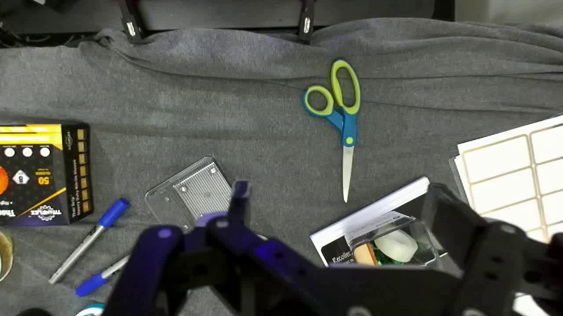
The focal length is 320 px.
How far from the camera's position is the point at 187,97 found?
46.4 centimetres

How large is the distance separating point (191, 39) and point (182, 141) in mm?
144

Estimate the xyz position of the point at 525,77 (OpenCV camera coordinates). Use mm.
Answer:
(359, -122, 477)

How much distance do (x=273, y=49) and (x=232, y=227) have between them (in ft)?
1.240

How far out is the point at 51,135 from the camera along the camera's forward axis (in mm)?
401

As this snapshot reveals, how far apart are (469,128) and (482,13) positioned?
0.584ft

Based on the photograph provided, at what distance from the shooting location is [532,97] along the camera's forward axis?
0.482 metres

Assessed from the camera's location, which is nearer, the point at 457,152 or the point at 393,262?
the point at 393,262

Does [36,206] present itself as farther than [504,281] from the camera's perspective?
Yes

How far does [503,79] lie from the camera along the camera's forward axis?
0.476 metres

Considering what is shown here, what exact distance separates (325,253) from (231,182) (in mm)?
179

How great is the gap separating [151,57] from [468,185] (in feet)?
1.642

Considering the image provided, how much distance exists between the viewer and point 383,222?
467 mm

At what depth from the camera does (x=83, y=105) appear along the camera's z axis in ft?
1.489

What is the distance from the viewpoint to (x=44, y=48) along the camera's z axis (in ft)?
1.460

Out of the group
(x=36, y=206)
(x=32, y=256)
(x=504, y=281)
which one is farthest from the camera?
(x=32, y=256)

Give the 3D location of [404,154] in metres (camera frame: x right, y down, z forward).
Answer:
(0.185, -0.007, 0.487)

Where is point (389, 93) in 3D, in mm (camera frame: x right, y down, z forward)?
(158, -98, 475)

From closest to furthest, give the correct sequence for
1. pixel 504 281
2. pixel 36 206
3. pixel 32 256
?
pixel 504 281 < pixel 36 206 < pixel 32 256

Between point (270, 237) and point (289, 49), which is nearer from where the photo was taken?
point (289, 49)

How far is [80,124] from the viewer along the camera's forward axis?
1.458 ft

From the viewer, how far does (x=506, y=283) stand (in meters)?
0.082

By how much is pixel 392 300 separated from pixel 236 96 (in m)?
0.417
